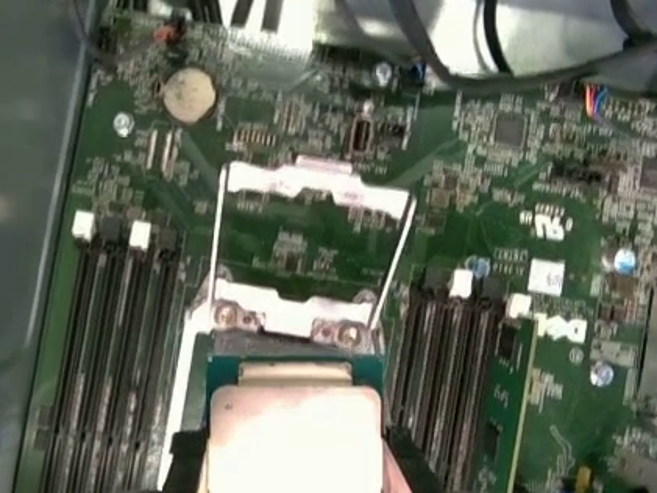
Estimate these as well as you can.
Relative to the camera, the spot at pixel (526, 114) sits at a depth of 24.4 cm.
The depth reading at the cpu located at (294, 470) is 15.2 cm.
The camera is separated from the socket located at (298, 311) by 22.5 cm.
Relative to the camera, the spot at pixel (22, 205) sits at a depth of 19.2 cm.
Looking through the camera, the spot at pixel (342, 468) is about 15.4 cm away.
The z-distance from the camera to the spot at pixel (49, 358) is 22.4 cm.
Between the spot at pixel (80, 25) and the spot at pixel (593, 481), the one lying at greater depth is the spot at pixel (593, 481).
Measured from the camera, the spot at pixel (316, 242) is 23.6 cm away.
